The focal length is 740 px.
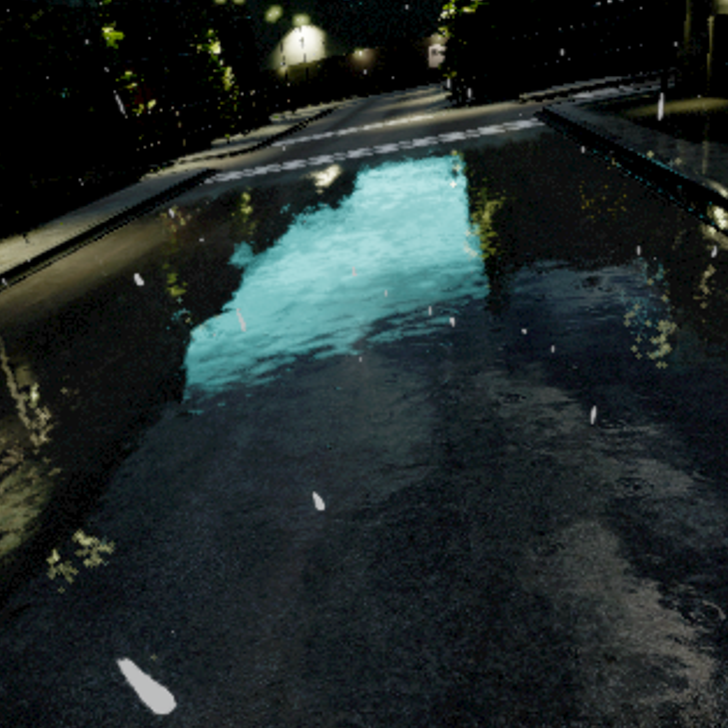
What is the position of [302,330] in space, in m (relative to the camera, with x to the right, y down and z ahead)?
(-0.92, -0.44, 10.78)

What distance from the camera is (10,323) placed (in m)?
14.1

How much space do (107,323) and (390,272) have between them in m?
5.03

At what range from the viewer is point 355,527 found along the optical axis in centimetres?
572

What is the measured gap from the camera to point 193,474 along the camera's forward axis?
22.8ft

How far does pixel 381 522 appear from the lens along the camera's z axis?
574 centimetres

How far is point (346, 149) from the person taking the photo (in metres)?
36.3

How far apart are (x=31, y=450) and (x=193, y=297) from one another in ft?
19.9

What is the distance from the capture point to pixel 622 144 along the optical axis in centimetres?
2041

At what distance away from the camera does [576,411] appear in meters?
7.11

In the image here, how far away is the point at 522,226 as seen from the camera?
14836mm

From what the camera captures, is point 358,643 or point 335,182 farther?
point 335,182

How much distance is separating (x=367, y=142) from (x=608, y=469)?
111ft

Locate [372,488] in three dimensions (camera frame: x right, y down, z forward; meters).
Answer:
(0.06, 1.07, 6.26)

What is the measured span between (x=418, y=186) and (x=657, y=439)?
1627 cm

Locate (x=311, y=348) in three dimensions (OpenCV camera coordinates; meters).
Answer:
(-0.72, -0.16, 9.94)

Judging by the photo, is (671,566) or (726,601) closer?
(726,601)

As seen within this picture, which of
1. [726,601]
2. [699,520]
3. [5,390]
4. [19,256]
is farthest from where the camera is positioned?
[19,256]

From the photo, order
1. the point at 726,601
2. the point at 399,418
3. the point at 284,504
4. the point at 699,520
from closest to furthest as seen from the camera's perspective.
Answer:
the point at 726,601 → the point at 699,520 → the point at 284,504 → the point at 399,418

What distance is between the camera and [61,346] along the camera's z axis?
12.0 m

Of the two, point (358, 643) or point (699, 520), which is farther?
point (699, 520)

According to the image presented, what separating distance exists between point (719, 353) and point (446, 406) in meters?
2.79

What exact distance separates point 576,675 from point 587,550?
3.91 ft
